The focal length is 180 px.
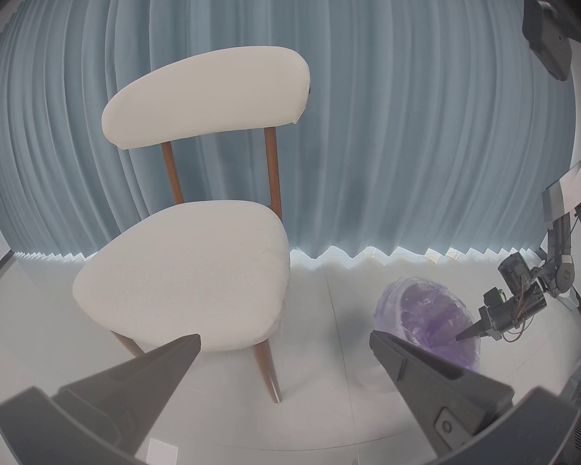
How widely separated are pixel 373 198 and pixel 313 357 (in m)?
0.666

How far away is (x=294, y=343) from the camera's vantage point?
552 millimetres

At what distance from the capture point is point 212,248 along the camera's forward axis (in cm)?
28.5

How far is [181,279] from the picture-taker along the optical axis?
22.8cm

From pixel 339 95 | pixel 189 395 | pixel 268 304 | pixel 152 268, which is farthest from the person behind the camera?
pixel 339 95

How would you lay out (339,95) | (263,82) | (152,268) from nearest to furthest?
(152,268)
(263,82)
(339,95)

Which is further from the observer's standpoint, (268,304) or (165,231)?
(165,231)

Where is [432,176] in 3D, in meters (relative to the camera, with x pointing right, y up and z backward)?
(0.652, 0.268, -0.702)

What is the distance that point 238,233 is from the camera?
31.9 cm

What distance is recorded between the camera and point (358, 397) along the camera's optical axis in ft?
1.296

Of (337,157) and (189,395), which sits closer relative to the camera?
(189,395)

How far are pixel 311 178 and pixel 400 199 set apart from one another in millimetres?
421

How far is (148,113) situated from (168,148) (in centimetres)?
12.6

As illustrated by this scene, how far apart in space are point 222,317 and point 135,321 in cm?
11.9

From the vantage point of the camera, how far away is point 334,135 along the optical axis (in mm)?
600

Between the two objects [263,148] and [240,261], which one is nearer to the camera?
[240,261]

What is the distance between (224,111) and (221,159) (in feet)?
0.923

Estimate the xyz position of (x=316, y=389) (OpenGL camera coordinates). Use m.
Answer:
(0.082, -0.457, -0.423)

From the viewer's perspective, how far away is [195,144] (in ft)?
1.881

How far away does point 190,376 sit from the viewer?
16.79 inches

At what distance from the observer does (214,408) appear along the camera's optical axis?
0.356 meters

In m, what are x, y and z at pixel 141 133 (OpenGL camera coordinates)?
(-0.355, 0.246, -0.333)

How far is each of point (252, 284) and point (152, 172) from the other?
2.281 feet
